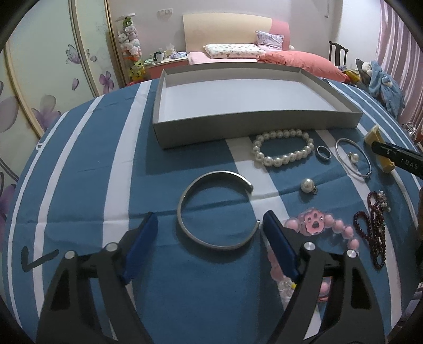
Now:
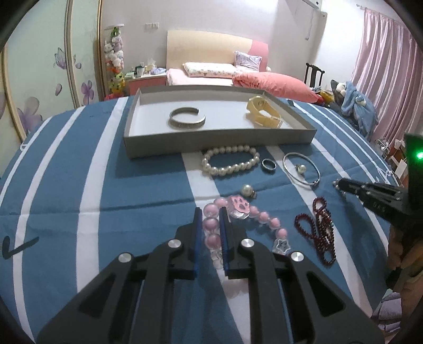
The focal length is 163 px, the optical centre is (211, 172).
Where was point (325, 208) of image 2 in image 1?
[378, 204]
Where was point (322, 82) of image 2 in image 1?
[347, 61]
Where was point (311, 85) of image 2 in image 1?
[336, 64]
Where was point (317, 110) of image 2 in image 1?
[352, 90]
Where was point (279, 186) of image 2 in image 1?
[336, 178]
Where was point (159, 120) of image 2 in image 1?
[190, 102]
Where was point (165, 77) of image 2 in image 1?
[187, 60]
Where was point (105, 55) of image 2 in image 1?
[120, 45]
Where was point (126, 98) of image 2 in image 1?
[149, 82]
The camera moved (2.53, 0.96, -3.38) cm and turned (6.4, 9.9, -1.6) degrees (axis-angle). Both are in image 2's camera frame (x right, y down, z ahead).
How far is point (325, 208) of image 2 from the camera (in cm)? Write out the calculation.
In image 1: (378, 204)
Lens distortion: too large to triangulate
Depth ≈ 17.1 cm
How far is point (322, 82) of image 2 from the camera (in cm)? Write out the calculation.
In image 1: (347, 61)
Lens distortion: too large to triangulate
Depth ≈ 207.4 cm
